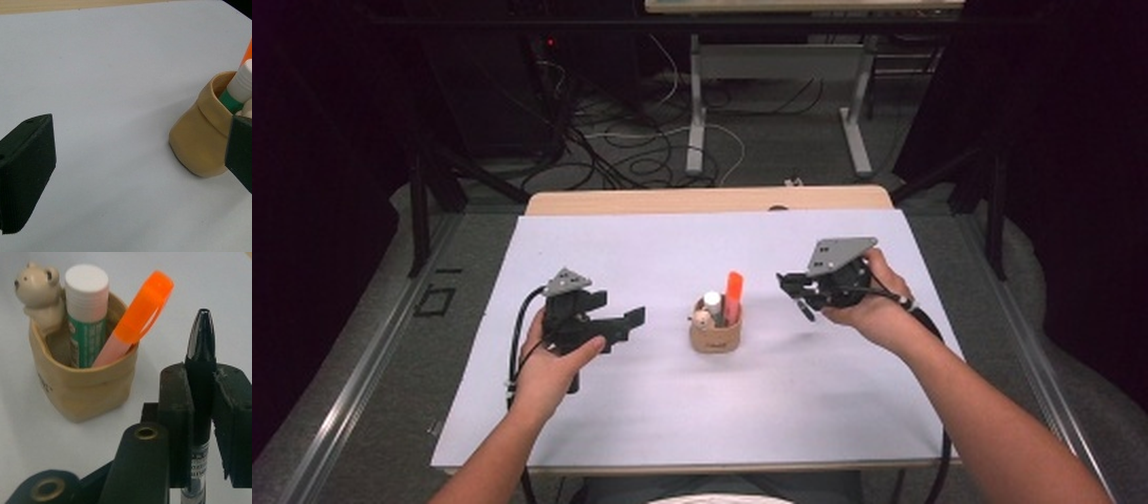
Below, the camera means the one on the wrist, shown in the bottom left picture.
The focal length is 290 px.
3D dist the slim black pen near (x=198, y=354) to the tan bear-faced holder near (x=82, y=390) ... 0.111 m
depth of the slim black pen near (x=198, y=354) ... 0.094 m
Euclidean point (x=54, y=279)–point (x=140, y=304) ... 0.057 m
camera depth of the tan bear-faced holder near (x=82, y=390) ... 0.192 m
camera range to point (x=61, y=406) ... 0.220 m
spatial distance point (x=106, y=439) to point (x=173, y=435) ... 0.162 m
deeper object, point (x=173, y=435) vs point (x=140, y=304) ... point (x=140, y=304)
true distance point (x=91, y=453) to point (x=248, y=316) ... 0.243 m
